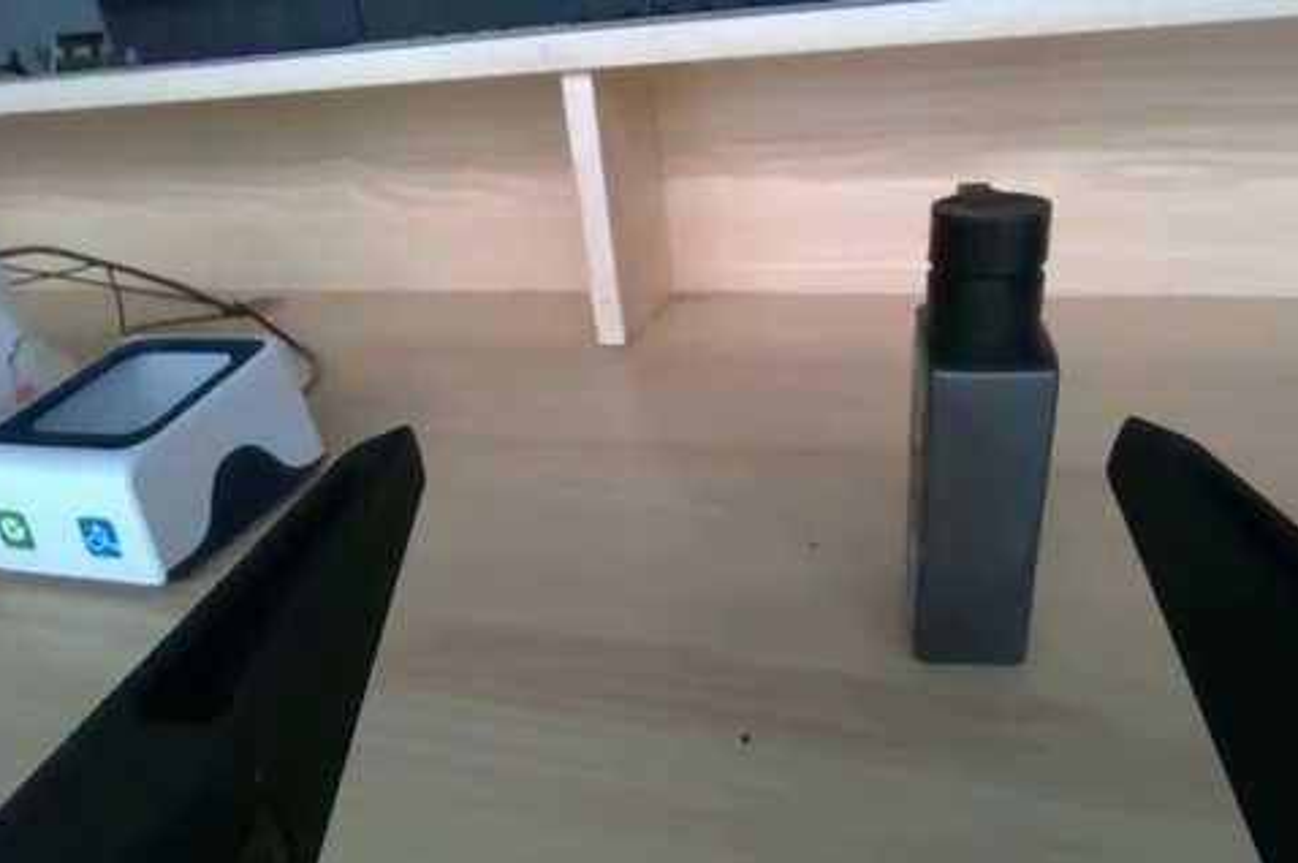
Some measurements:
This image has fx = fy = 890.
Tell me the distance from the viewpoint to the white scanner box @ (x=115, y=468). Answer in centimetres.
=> The white scanner box @ (x=115, y=468) sits about 34.0 centimetres away.
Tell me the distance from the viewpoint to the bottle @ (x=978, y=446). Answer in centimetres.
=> The bottle @ (x=978, y=446) sits about 23.8 centimetres away.
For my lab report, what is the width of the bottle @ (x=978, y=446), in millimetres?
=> Around 37 millimetres across.
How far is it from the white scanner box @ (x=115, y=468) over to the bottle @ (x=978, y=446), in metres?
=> They're about 0.317 metres apart.
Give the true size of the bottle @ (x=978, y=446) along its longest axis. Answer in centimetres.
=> I make the bottle @ (x=978, y=446) about 14.2 centimetres.
